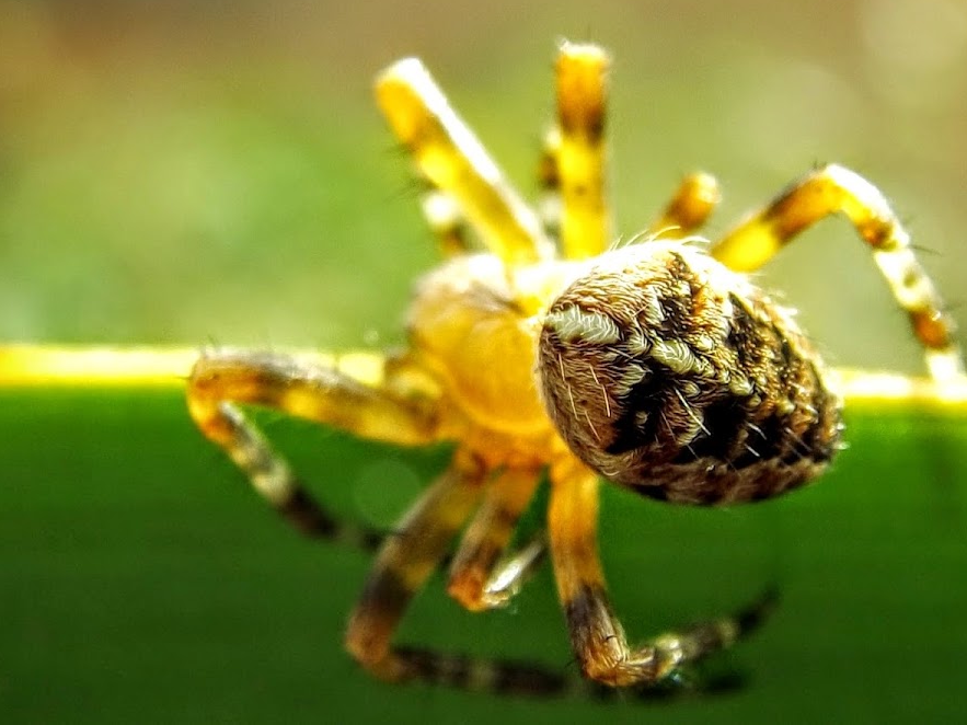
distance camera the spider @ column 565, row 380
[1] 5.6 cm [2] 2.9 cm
2

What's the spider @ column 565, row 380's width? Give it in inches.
0.5 in

